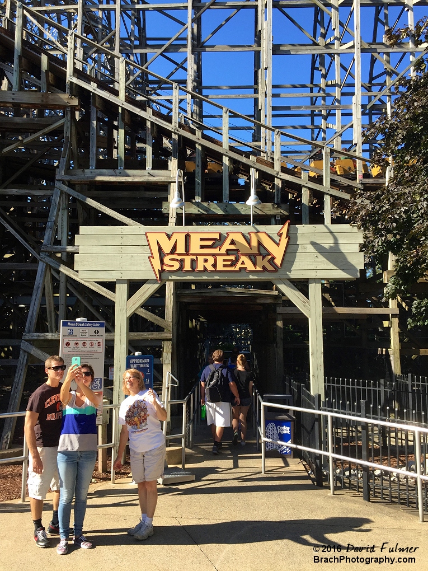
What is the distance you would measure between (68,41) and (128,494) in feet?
35.2

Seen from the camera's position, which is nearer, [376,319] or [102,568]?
[102,568]

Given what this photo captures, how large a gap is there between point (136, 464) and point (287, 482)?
2932 millimetres

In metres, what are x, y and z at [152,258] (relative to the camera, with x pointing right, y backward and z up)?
(-0.98, -8.08, 0.42)

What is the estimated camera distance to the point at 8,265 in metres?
14.9

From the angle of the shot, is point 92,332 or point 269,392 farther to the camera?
point 269,392

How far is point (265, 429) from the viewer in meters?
8.45

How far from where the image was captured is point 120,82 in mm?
12594

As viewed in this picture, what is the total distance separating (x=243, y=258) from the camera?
8.03 m

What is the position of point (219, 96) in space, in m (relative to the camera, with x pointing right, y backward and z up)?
(0.19, -19.27, 7.20)

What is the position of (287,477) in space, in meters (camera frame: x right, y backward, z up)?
(1.03, -7.16, -2.70)

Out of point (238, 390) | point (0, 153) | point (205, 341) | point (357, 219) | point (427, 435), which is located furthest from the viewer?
point (205, 341)

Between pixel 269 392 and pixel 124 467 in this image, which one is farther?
pixel 269 392

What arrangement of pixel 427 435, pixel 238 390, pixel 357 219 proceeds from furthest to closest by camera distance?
pixel 357 219 > pixel 238 390 > pixel 427 435

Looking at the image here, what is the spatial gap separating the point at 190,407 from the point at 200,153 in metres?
6.69

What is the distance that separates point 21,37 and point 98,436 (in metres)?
10.2

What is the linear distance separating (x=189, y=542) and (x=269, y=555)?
30.5 inches

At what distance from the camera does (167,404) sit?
748 cm

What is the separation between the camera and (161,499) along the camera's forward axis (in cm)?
618

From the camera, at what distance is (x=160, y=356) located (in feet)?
72.7

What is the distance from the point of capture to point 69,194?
12500 mm

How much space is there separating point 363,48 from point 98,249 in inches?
642

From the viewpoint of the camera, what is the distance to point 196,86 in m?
19.8
